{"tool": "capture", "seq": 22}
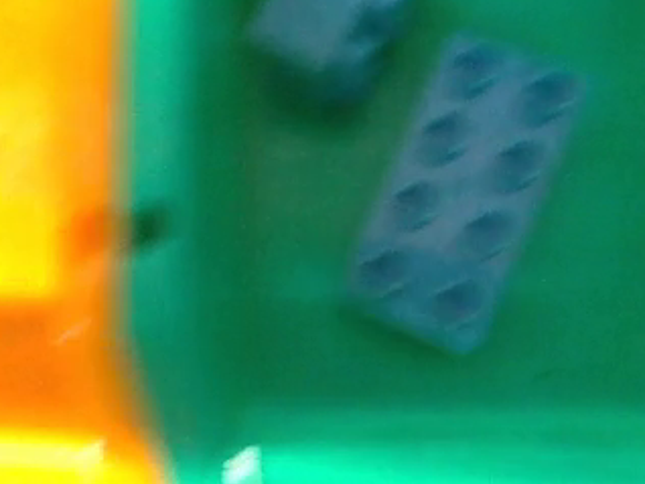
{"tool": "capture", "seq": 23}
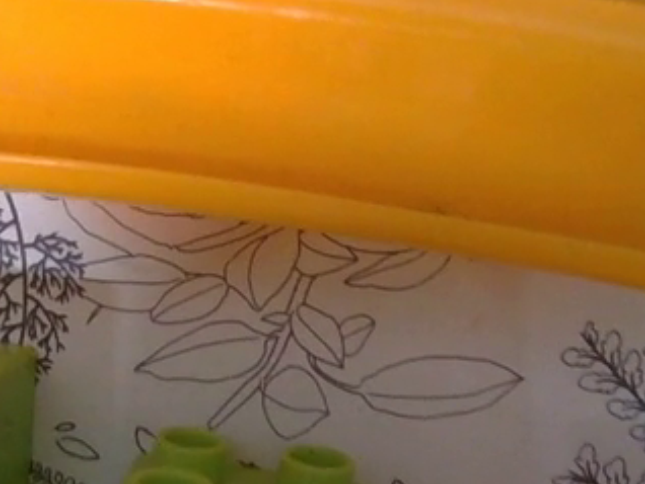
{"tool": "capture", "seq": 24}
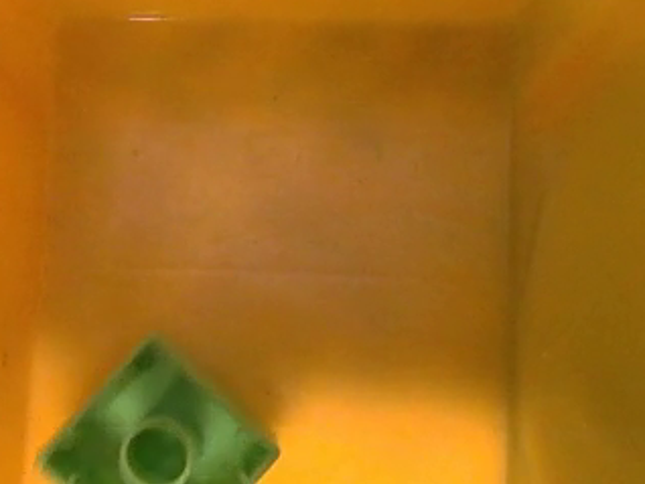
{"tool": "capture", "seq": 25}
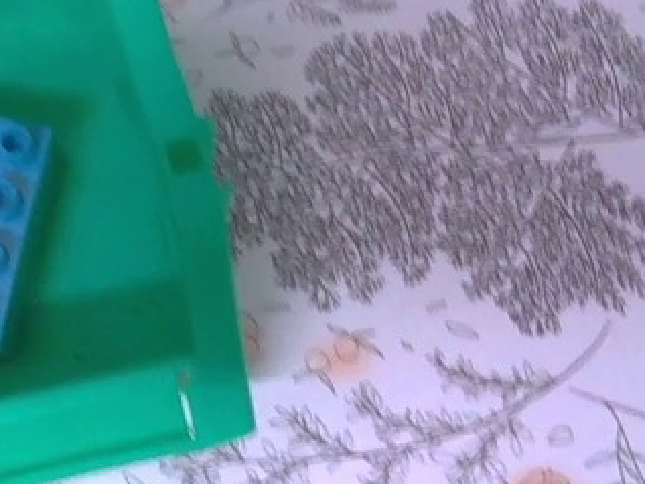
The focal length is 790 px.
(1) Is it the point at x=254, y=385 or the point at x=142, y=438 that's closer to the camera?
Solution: the point at x=142, y=438
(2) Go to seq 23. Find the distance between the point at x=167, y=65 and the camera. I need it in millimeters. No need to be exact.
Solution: 62 mm
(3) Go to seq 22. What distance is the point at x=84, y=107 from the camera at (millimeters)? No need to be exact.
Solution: 203 mm
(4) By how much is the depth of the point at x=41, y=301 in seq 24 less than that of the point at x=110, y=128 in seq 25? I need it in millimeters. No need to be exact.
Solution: 72 mm
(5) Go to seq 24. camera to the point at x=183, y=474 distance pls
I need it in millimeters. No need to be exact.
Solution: 135 mm
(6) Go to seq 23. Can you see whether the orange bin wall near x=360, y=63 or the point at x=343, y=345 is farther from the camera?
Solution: the point at x=343, y=345
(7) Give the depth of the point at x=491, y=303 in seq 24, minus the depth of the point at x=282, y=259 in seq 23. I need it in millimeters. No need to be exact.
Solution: 60 mm
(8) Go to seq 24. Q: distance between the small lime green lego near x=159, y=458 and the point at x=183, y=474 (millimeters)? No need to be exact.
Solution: 6 mm
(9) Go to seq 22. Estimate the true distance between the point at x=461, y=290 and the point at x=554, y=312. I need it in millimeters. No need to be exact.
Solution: 29 mm
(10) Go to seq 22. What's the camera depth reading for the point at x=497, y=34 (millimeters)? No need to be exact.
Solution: 199 mm
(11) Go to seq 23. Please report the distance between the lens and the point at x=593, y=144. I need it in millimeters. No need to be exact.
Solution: 66 mm
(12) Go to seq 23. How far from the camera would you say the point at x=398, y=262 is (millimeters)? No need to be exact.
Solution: 106 mm
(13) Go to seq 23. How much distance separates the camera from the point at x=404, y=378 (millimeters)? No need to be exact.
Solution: 107 mm
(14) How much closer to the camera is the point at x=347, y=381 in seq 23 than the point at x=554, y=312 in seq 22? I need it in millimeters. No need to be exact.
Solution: 83 mm
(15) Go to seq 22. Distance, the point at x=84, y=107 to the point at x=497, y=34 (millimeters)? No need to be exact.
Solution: 105 mm
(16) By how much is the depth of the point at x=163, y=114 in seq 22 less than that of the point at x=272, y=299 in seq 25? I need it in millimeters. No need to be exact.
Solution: 108 mm
